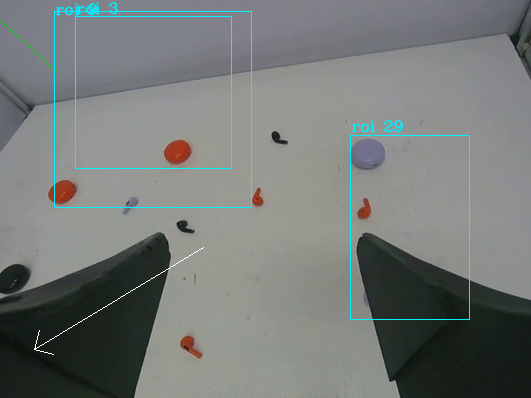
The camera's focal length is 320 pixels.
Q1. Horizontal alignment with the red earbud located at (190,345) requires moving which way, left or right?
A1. left

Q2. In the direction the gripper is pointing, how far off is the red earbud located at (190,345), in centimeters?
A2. 3.1

